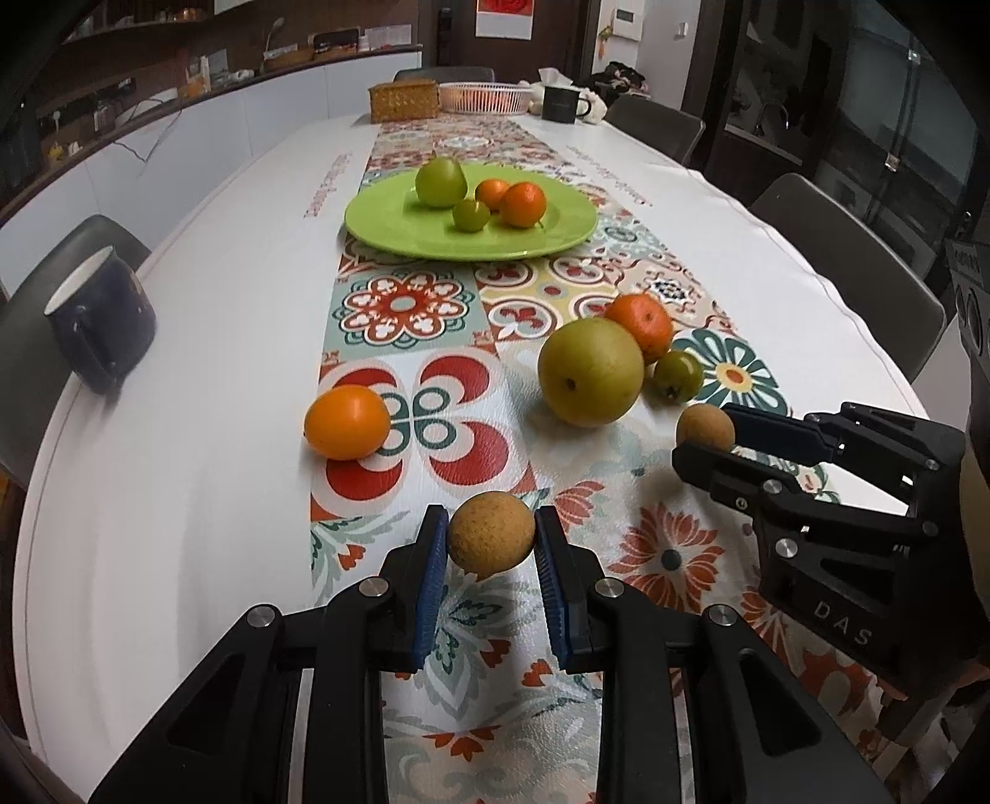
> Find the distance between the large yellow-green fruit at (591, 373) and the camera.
14.6 cm.
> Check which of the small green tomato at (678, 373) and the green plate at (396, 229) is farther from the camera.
The green plate.
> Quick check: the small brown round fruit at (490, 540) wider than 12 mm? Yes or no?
Yes.
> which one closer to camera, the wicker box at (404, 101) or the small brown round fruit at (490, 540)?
The small brown round fruit.
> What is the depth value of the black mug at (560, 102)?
65.4 cm.
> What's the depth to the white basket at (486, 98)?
67.1 cm.
